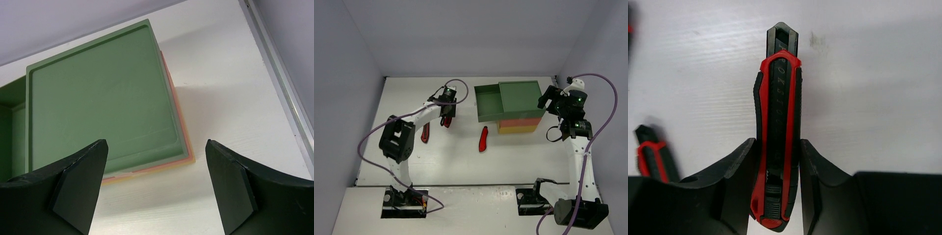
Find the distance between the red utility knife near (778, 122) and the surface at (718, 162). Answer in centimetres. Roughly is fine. 5
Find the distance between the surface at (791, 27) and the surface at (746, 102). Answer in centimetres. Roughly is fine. 8
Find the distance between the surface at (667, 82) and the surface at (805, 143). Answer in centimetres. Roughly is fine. 16
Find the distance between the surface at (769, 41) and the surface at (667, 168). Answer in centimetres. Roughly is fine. 17
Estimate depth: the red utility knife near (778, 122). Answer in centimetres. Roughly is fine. 13
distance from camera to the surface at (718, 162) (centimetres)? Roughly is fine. 10
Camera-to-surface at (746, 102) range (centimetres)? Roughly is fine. 20
